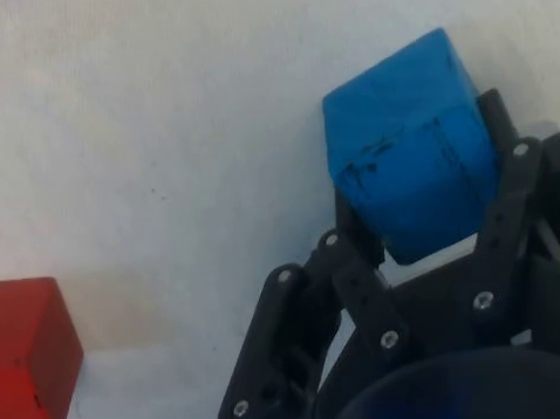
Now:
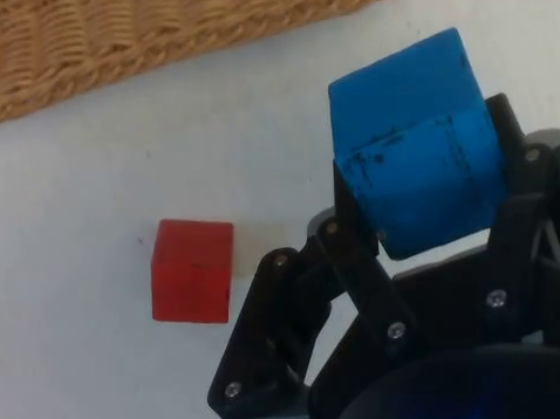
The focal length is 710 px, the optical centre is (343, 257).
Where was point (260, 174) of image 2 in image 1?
[67, 197]
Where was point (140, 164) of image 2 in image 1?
out of view
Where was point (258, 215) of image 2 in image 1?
[89, 260]
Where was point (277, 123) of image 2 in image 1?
[60, 108]
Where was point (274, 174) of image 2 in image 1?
[90, 194]
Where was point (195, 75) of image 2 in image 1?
out of view
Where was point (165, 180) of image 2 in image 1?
out of view
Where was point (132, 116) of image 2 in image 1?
out of view
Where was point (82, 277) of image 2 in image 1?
out of view
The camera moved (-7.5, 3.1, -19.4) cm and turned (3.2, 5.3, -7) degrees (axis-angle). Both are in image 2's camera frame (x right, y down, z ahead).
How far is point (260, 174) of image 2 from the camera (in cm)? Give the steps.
Match in image 1: (67, 197)
Lens distortion: small
With the camera's turn undone = (67, 197) rotated by (-3.2, -5.3, 7) degrees = (-3, 197)
Shift in x = -3 − 260 = -263 px
Pixels from centre = -3 − 343 = -346 px
Depth = (focal length × move right − pixels from centre × move ahead) ÷ shift = (710 × (-7.5) − (-346) × (-19.4)) ÷ (-263) = (-5325 − 6712.4) ÷ (-263) = -12037.4 ÷ (-263) = 45.8 cm
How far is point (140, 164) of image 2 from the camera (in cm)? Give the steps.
Match in image 1: out of view, so can't triangulate
Depth by eye ≈ 44.9 cm
